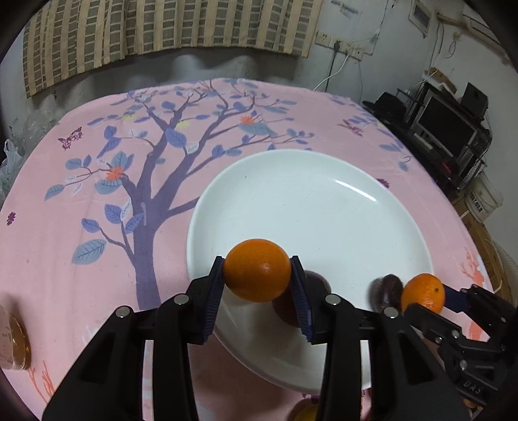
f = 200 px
1. If you stood behind the lens, would the orange at (256, 268) be on your right compared to the dark wrinkled fruit at (387, 288)?
no
2. Wedging a spacer between the orange at (256, 268) and the dark wrinkled fruit at (387, 288), should it be placed just left or right of the dark wrinkled fruit at (387, 288) in the image?
left
